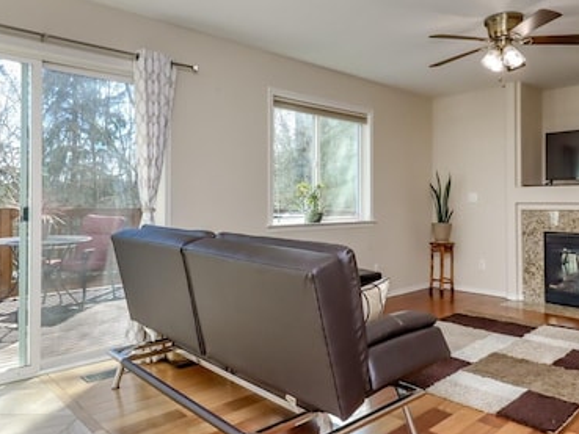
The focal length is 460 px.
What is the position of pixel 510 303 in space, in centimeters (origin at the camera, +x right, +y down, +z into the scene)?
(254, 98, 515)

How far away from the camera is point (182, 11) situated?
3401 millimetres

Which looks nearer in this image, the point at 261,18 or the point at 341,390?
the point at 341,390

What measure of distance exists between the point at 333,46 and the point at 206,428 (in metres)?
3.27

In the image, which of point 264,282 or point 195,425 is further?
point 195,425

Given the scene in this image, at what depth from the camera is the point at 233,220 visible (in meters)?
4.08

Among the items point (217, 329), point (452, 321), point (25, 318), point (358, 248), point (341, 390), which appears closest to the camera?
point (341, 390)

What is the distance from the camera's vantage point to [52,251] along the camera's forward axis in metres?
3.25

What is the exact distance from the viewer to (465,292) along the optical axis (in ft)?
19.0

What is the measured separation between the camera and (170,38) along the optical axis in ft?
12.0

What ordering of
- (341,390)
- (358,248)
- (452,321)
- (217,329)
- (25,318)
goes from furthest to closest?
1. (358,248)
2. (452,321)
3. (25,318)
4. (217,329)
5. (341,390)

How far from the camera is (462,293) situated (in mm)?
5719

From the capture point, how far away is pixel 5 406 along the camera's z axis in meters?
2.72

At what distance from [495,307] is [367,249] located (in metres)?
1.51

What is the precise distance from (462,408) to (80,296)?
8.78 feet

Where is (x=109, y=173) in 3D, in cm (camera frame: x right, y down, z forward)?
(-134, -34, 348)

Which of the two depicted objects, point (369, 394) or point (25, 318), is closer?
point (369, 394)

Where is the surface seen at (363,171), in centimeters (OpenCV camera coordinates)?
(88, -55, 536)

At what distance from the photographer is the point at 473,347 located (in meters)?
3.58

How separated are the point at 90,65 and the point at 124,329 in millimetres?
1988

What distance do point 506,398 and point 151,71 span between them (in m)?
3.24

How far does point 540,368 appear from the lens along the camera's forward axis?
10.1ft

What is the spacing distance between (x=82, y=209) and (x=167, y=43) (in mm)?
1453
